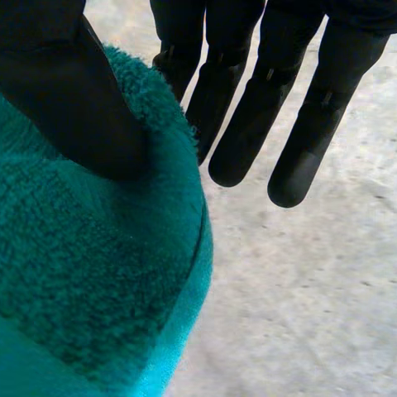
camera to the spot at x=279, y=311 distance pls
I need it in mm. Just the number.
558
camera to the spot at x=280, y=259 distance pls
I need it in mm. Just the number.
566
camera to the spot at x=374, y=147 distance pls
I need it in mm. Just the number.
541
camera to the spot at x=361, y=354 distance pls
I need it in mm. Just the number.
520
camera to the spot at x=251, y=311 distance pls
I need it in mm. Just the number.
571
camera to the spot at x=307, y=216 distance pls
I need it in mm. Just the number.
559
